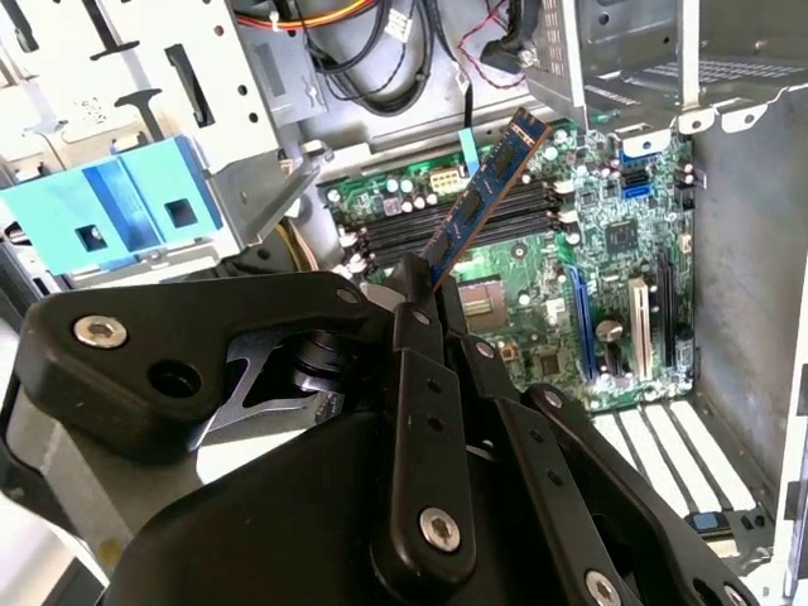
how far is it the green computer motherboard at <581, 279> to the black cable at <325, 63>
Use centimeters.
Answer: 23.0 cm
